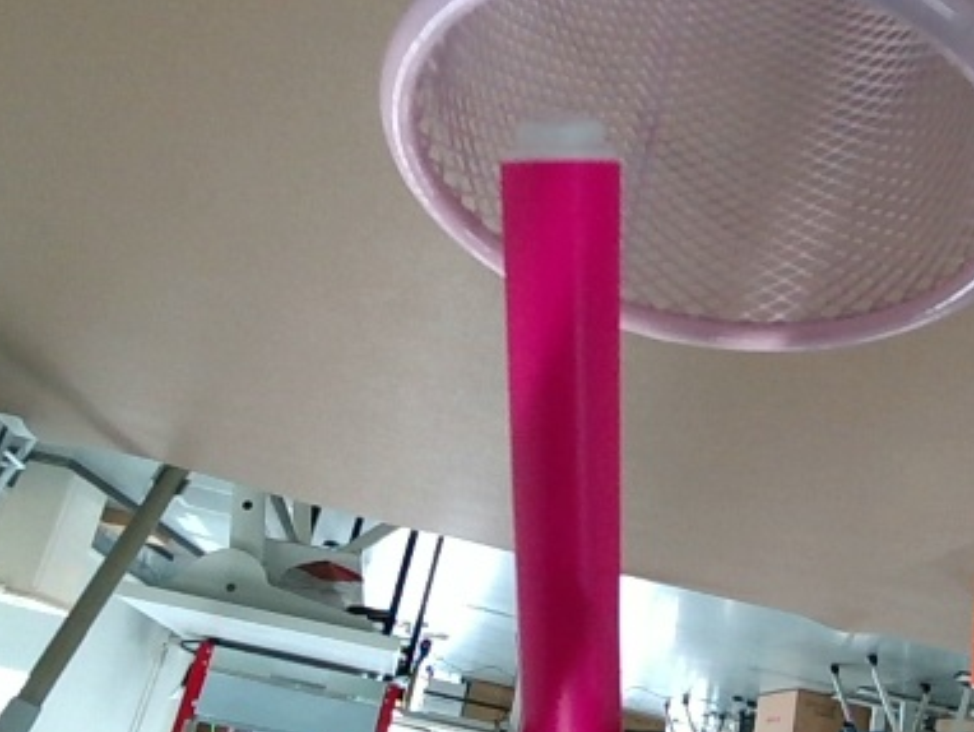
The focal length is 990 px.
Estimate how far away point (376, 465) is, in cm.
63.7
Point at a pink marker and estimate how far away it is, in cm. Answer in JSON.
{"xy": [562, 184], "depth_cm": 11.6}
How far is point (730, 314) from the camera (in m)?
0.173
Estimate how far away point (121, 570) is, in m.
0.758
